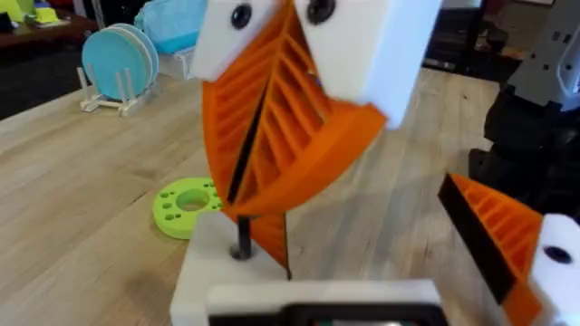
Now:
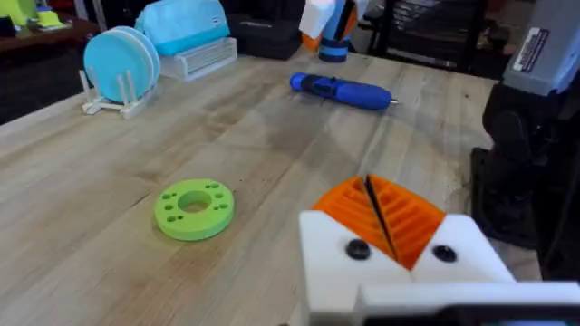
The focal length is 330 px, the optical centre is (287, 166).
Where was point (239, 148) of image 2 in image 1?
hidden
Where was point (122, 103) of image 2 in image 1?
[121, 101]
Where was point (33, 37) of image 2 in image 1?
[30, 34]
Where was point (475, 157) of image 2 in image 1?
[473, 157]
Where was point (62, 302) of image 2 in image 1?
[58, 300]
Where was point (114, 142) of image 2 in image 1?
[112, 140]
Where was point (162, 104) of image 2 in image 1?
[161, 102]
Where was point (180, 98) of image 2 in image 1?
[179, 96]
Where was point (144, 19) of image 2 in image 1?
[143, 16]
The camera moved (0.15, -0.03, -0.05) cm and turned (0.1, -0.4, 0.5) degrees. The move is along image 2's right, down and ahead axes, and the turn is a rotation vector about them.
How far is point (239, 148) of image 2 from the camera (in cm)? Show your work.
In image 1: hidden, so can't triangulate
Depth by eye ≈ 52.3 cm
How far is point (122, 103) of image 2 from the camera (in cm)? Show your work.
In image 1: (121, 101)
Lens distortion: small
With the camera's turn undone = (121, 101) rotated by (-0.1, 0.4, -0.5) degrees = (123, 103)
Parallax in x = 123 − 122 = 1 px, too small to triangulate
Depth by eye ≈ 61.3 cm
